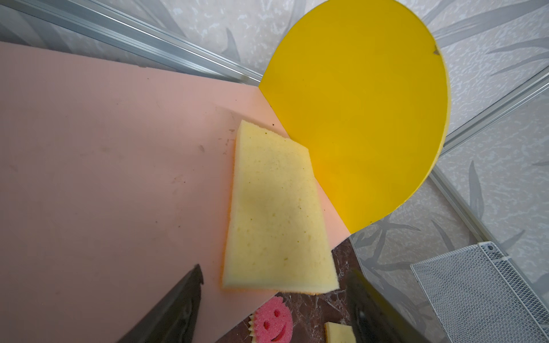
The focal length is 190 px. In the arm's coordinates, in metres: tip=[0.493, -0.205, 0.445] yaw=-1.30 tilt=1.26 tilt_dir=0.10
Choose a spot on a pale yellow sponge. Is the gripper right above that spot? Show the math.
Pale yellow sponge: at (277, 250)
Spot straight below the gripper: (262, 287)
Error right in the image ~ 0.008 m
Error up in the image ~ 0.018 m
Image right, in the arm's axes = (cos(yaw), sin(yaw)) = (cos(-1.30), sin(-1.30)) = (0.267, -0.964)
Image up, in the arm's axes = (-sin(yaw), cos(yaw)) = (0.964, 0.267)
Move = error right * image right + error up * image up = 0.008 * (0.267, -0.964) + 0.018 * (0.964, 0.267) = (0.019, -0.003) m
Target = tip + move = (0.493, -0.205) + (0.019, -0.003) = (0.512, -0.208) m
Distance to move = sqrt(0.019**2 + (-0.003)**2) = 0.019 m
Lined up (within 0.02 m)? 0.019 < 0.02, so yes
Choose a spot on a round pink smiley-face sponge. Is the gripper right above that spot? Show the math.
Round pink smiley-face sponge: at (271, 323)
Spot straight below the gripper: (262, 287)
Error right in the image ~ 0.214 m
Error up in the image ~ 0.037 m (as if seen from straight overhead; perspective puts the point's pixel below the landing spot)
Image right, in the arm's axes = (cos(yaw), sin(yaw)) = (cos(-1.30), sin(-1.30)) = (0.267, -0.964)
Image up, in the arm's axes = (-sin(yaw), cos(yaw)) = (0.964, 0.267)
Move = error right * image right + error up * image up = 0.214 * (0.267, -0.964) + 0.037 * (0.964, 0.267) = (0.093, -0.196) m
Target = tip + move = (0.493, -0.205) + (0.093, -0.196) = (0.586, -0.401) m
Distance to move = sqrt(0.093**2 + (-0.196)**2) = 0.217 m
Lined up (within 0.02 m)? 0.217 >= 0.02, so no
